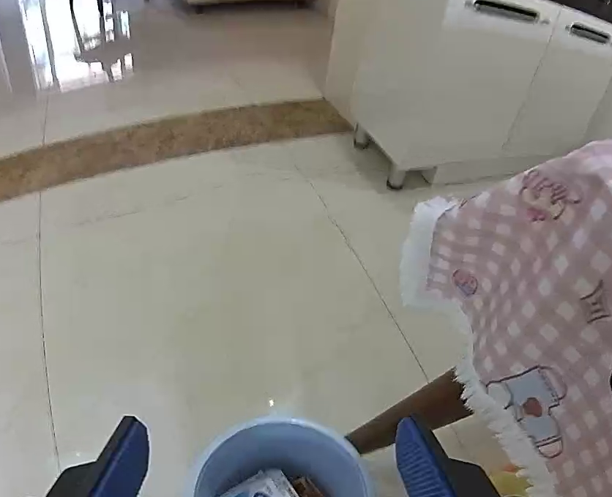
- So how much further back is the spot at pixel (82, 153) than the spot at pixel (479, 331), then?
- 97.1 cm
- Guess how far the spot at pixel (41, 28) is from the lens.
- 219.7 cm
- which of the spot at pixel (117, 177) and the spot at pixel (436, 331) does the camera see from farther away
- the spot at pixel (117, 177)
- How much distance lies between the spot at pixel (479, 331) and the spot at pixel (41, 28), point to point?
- 292.2 cm
